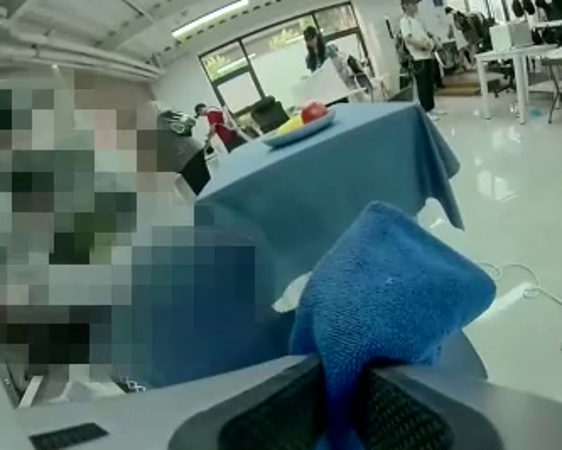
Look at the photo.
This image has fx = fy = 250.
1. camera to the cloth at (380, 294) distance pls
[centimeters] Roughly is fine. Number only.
10
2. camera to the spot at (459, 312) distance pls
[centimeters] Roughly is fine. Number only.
9
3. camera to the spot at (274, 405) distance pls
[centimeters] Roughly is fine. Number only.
7
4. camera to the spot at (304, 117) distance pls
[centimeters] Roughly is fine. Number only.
66
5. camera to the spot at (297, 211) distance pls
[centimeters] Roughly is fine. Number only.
62
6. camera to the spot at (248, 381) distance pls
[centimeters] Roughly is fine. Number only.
8
